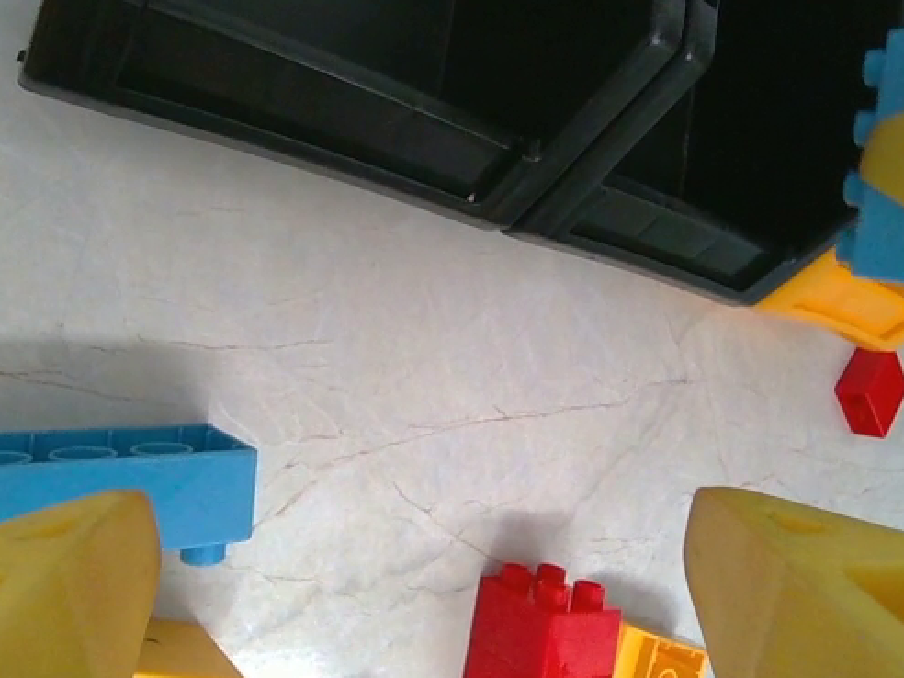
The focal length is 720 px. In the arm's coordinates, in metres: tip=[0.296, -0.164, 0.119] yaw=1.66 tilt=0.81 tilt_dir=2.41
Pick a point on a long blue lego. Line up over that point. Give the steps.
Long blue lego: pixel (67, 484)
Spot straight below the gripper: (214, 446)
Gap right in the picture ≈ -0.027 m
Gap up in the picture ≈ -0.004 m
Picture right, in the arm's axes = (cos(yaw), sin(yaw)) = (cos(1.66), sin(1.66)) = (-0.089, 0.996)
Picture up, in the arm's axes = (-sin(yaw), cos(yaw)) = (-0.996, -0.089)
Move = gap right × picture right + gap up × picture up = -0.027 × (-0.089, 0.996) + (-0.004) × (-0.996, -0.089) = (0.006, -0.027) m
New position = tip + move = (0.296, -0.164) + (0.006, -0.027) = (0.302, -0.191) m
Distance to move = √(0.006² + (-0.027)²) = 0.028 m
Already lined up (within 0.02 m)? 0.028 ≥ 0.02, so no
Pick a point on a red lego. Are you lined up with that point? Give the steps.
Red lego: pixel (544, 640)
Spot straight below the gripper: (214, 446)
Gap right in the picture ≈ 0.096 m
Gap up in the picture ≈ -0.067 m
Picture right, in the arm's axes = (cos(yaw), sin(yaw)) = (cos(1.66), sin(1.66)) = (-0.089, 0.996)
Picture up, in the arm's axes = (-sin(yaw), cos(yaw)) = (-0.996, -0.089)
Move = gap right × picture right + gap up × picture up = 0.096 × (-0.089, 0.996) + (-0.067) × (-0.996, -0.089) = (0.058, 0.102) m
New position = tip + move = (0.296, -0.164) + (0.058, 0.102) = (0.354, -0.062) m
Distance to move = √(0.058² + 0.102²) = 0.117 m
Lined up (within 0.02 m)? 0.117 ≥ 0.02, so no
